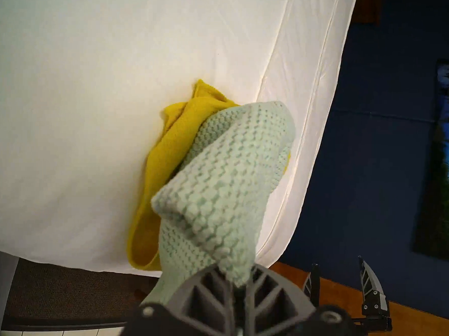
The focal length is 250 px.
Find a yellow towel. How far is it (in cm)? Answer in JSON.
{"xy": [186, 116], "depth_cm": 16.8}
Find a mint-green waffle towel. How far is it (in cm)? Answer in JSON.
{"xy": [211, 206], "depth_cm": 10.9}
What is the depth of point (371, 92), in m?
1.396
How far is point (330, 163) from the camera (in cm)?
138.7
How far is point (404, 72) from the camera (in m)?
1.343
